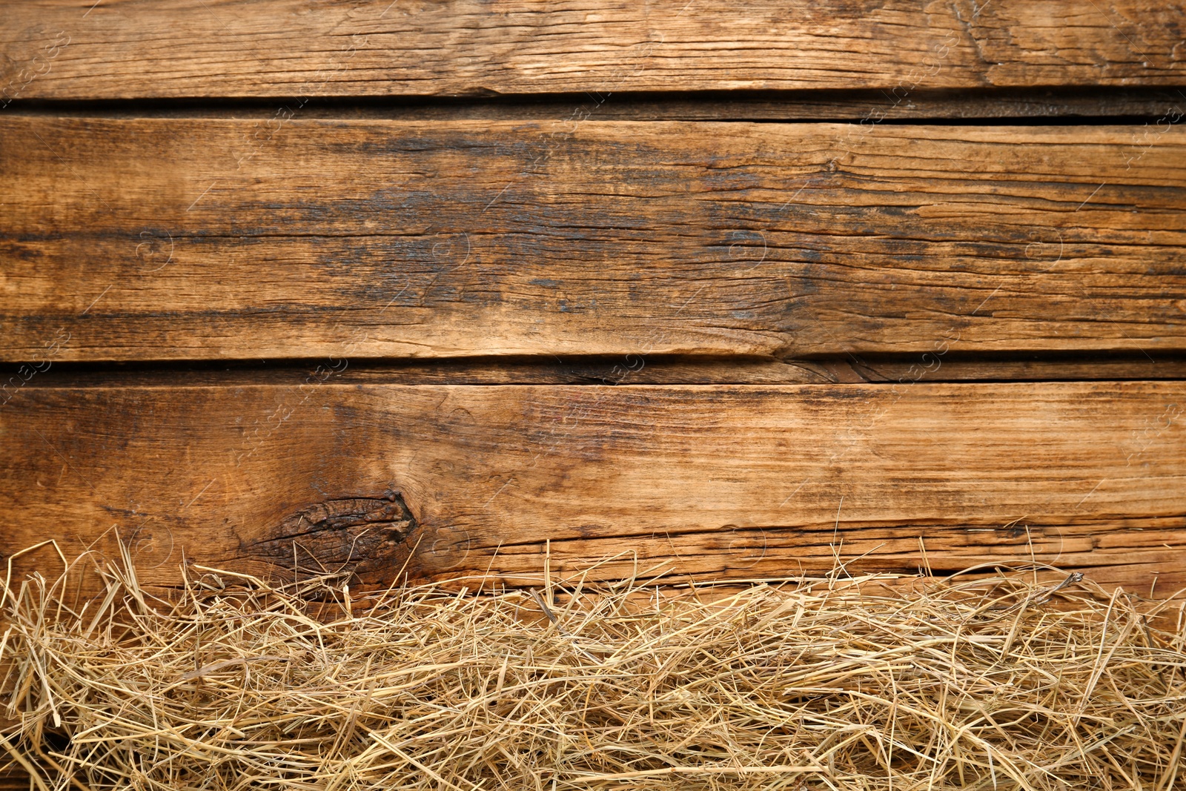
Taking its longest dimension, the dark knot in wood at (341, 540) measures about 0.10 metres.
Measured from the camera, the dark knot in wood at (341, 540) is 0.44 metres away.
